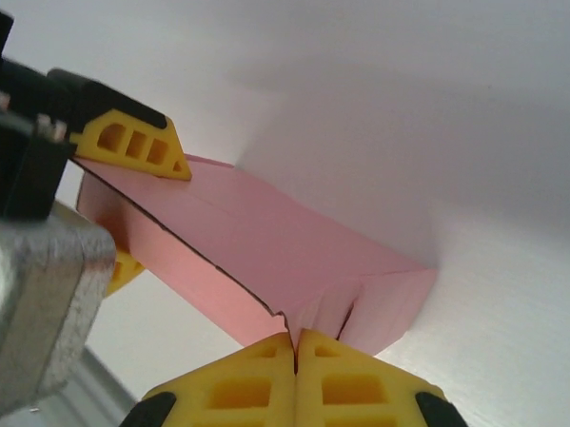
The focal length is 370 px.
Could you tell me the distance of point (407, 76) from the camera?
20.3 centimetres

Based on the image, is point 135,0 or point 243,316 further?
point 135,0

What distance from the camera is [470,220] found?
183 millimetres

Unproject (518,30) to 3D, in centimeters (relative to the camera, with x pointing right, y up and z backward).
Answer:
(11.3, 8.9, -17.5)

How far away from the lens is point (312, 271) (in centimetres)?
11.3

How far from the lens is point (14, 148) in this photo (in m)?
0.069

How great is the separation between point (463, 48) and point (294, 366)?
0.612 feet

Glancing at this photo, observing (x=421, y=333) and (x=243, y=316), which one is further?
(x=421, y=333)

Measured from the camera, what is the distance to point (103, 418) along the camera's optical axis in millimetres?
317

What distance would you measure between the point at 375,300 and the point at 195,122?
0.212 meters

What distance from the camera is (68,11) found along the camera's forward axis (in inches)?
15.82

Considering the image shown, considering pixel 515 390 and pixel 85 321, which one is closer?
pixel 85 321

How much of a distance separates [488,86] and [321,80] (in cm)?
9.6

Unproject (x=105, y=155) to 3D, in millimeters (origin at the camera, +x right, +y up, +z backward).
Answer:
(-70, 23, -145)

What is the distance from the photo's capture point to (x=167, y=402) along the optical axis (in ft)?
0.202

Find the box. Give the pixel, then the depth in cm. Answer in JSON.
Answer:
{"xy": [271, 251], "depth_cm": 11.9}

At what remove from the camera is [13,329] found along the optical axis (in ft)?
0.242
